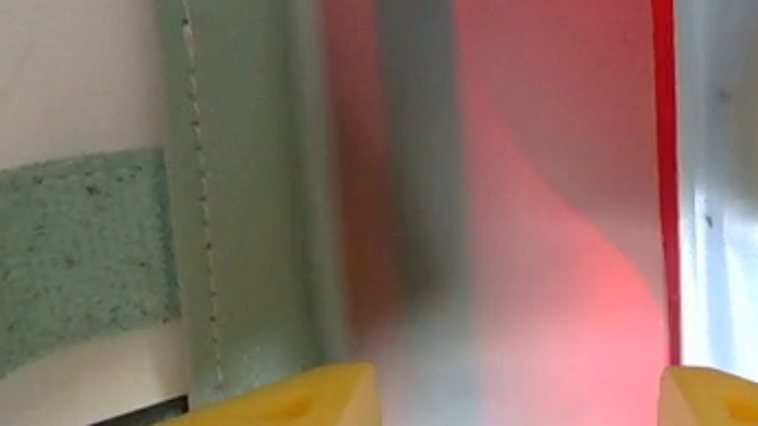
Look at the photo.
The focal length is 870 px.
How much approach distance remains between the fingertips and the red card @ (534, 129)? Use centimetres. Digits only.

3.8

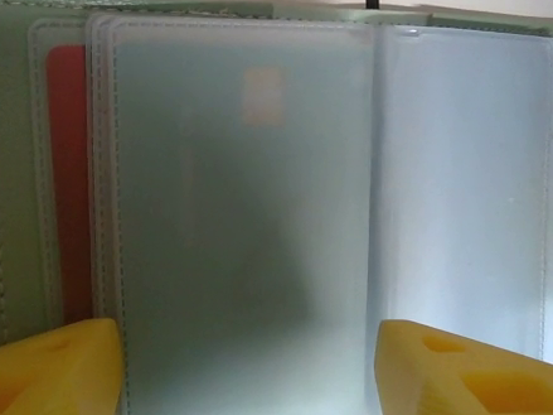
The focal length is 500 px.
How much approach distance remains between the fingertips and the red card @ (69, 184)? Use centimetres. Digits only.

0.9

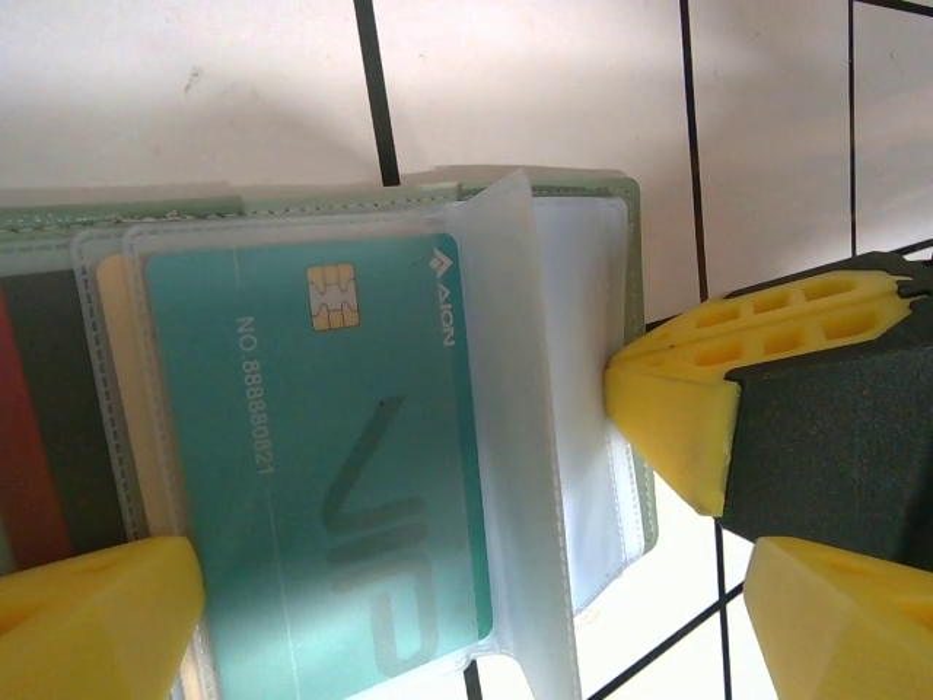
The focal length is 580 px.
How much approach distance remains between the fingertips and the teal card @ (337, 454)? Use centimetres. Digits only.

1.7

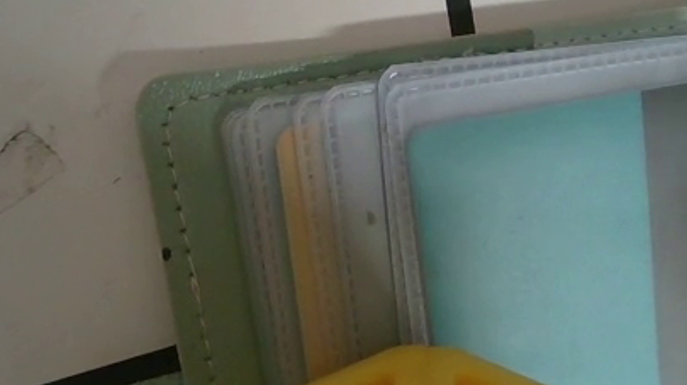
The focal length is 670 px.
How much approach distance remains between the fingertips and the teal card @ (538, 251)? Use centimetres. Digits only.

1.0

